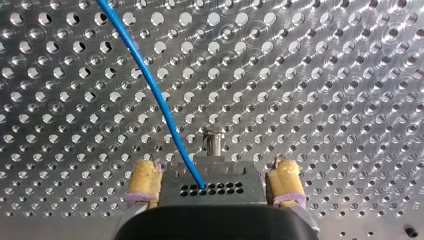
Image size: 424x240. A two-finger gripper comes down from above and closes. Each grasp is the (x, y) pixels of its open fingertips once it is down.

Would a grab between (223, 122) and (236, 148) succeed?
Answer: No

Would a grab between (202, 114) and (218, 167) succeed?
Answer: Yes

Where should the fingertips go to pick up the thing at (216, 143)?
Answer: [[179, 141], [247, 141]]

